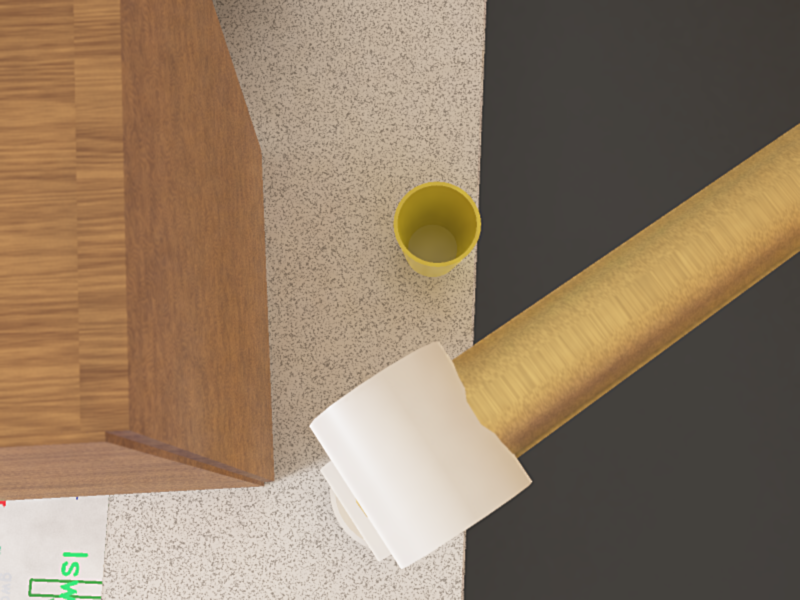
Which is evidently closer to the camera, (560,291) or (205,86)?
(560,291)

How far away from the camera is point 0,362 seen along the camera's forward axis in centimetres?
46.6

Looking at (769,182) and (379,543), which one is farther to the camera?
(379,543)

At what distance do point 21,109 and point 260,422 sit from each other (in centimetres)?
52.6

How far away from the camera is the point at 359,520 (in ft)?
3.13

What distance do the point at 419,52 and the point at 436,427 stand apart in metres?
0.62

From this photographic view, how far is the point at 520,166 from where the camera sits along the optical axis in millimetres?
1833

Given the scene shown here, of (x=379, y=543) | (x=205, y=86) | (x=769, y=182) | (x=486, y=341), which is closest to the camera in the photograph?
(x=486, y=341)

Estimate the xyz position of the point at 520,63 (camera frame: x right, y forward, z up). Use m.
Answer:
(0.169, 1.857, 0.333)

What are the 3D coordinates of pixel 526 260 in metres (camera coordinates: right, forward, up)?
(0.173, 1.811, 0.054)

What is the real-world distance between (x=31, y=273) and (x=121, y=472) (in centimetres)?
24.8

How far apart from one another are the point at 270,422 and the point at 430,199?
22.2cm

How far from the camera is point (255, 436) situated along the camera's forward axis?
935 millimetres

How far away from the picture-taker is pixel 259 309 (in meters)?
1.02

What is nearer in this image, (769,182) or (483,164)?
(769,182)

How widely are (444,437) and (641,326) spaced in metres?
0.12

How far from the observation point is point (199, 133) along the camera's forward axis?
0.70m

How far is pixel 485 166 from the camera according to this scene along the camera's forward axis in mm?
1832

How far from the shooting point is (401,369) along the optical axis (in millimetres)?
597

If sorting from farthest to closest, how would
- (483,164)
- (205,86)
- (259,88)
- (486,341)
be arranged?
1. (483,164)
2. (259,88)
3. (205,86)
4. (486,341)

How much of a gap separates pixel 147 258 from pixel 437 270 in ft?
1.79

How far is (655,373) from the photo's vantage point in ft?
5.87

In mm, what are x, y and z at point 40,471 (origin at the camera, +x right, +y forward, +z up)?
(-174, 640, -83)
